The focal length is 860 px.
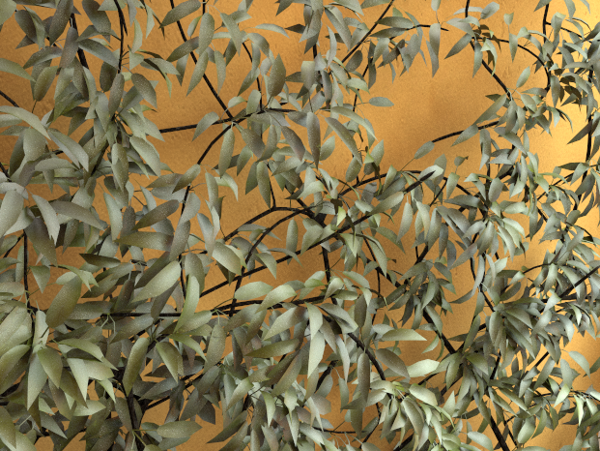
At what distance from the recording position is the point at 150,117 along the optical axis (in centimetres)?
165

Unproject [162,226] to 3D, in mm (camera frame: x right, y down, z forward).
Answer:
(-234, 3, 1500)

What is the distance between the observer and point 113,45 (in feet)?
5.29

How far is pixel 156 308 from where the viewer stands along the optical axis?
4.21 feet

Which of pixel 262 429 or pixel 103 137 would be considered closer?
pixel 262 429

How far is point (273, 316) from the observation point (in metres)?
1.29

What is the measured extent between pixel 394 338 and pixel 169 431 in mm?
367

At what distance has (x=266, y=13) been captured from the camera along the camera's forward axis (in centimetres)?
175

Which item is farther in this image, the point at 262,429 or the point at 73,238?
the point at 73,238

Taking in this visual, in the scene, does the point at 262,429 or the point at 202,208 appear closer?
the point at 262,429

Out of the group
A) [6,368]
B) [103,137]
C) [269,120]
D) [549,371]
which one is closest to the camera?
[6,368]

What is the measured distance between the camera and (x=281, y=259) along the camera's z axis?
1.48m

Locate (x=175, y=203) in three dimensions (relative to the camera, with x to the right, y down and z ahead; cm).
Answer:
(-18, -3, 124)

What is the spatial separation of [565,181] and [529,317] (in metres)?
0.32

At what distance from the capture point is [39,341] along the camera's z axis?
3.68 ft

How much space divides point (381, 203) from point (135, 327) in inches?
17.3

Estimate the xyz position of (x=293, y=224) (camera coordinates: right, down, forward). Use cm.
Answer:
(-1, 0, 160)

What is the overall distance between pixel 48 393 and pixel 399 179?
811 millimetres

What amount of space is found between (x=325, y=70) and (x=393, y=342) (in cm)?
66

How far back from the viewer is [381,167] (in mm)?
1906

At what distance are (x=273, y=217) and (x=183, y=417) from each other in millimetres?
541

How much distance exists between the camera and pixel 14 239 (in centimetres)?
136

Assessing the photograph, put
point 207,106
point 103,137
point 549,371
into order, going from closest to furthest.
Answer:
point 103,137 < point 207,106 < point 549,371
